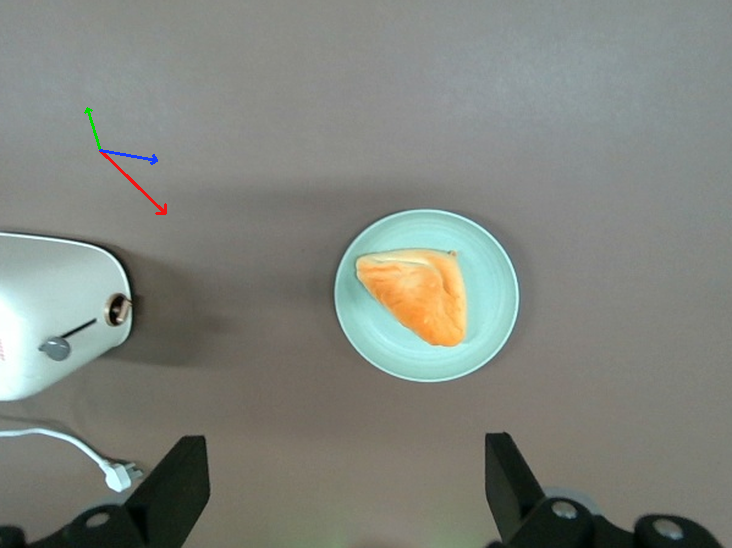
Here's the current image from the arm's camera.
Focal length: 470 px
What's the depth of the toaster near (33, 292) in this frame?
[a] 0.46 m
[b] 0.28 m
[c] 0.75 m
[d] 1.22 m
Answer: a
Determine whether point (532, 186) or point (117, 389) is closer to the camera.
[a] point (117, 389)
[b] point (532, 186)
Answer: b
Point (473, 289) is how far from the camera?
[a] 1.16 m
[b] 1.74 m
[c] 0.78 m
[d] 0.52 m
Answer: d
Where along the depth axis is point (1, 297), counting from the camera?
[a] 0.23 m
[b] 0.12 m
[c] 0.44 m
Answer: c
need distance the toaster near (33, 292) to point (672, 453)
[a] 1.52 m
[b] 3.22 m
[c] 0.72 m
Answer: c
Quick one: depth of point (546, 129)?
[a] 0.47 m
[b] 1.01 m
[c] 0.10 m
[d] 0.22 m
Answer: a
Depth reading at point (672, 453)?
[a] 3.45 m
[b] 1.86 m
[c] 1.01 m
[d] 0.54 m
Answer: d
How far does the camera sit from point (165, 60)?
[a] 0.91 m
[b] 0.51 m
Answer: b
